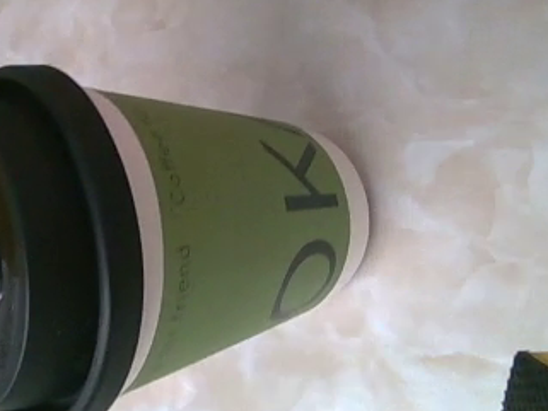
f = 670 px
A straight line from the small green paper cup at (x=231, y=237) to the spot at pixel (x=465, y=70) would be 10 cm long.
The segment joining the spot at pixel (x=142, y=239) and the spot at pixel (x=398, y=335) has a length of 11 cm.
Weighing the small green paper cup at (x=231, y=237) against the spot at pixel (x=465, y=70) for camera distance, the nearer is the small green paper cup at (x=231, y=237).
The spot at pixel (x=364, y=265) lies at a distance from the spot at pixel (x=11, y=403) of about 13 cm.
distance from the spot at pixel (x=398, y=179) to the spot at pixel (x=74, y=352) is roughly 12 cm
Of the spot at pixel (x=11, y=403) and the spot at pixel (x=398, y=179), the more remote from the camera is the spot at pixel (x=398, y=179).
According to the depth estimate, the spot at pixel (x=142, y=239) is 14 cm from the camera.
